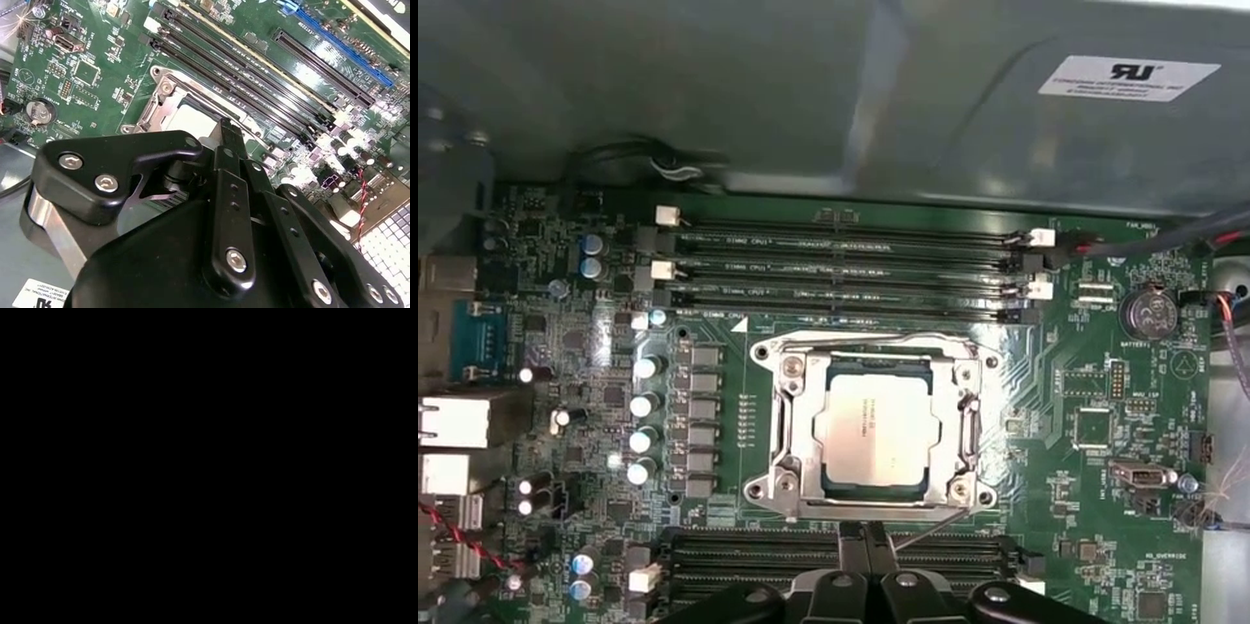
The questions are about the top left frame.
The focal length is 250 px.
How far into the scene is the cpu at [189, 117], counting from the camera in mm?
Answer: 196 millimeters
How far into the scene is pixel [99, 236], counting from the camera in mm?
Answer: 70 millimeters
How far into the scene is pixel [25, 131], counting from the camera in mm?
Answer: 217 millimeters
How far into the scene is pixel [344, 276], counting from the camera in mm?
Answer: 86 millimeters
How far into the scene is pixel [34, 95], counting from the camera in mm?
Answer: 202 millimeters
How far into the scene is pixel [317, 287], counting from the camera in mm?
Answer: 66 millimeters
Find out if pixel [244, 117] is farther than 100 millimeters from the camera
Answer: yep
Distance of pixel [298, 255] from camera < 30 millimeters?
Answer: nope
